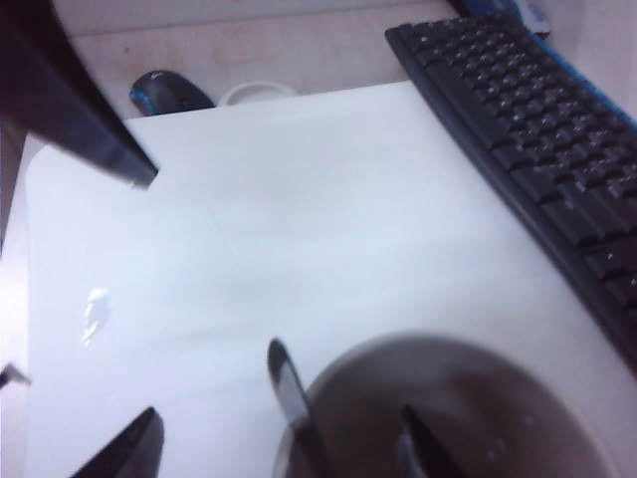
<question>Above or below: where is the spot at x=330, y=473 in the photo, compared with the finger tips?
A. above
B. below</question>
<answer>B</answer>
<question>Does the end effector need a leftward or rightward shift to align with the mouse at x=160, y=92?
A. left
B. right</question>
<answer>A</answer>
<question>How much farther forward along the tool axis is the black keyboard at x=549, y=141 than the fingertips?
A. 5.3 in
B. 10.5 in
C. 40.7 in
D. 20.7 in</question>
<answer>B</answer>
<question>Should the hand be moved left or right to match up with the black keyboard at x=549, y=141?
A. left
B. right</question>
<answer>B</answer>
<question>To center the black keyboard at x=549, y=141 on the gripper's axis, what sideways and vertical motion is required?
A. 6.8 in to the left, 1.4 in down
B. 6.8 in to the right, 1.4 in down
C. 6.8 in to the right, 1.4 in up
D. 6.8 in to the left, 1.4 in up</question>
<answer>B</answer>
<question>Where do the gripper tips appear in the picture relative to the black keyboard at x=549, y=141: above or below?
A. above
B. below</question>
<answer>B</answer>
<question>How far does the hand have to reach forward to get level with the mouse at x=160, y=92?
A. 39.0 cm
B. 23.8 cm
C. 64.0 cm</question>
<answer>A</answer>
